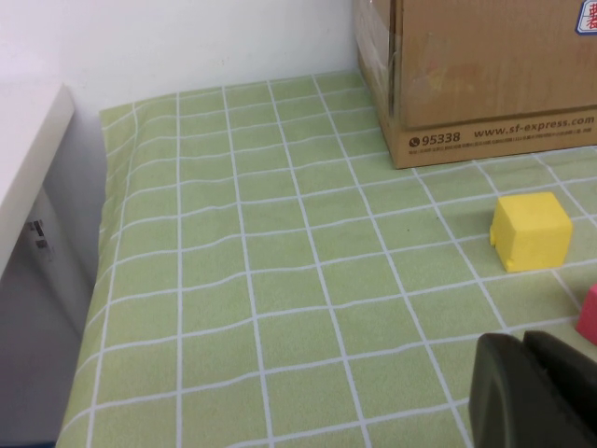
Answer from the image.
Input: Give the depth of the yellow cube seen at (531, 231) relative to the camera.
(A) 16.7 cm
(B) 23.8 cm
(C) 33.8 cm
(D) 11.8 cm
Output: C
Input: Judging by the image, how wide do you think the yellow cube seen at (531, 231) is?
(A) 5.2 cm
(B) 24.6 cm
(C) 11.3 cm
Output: A
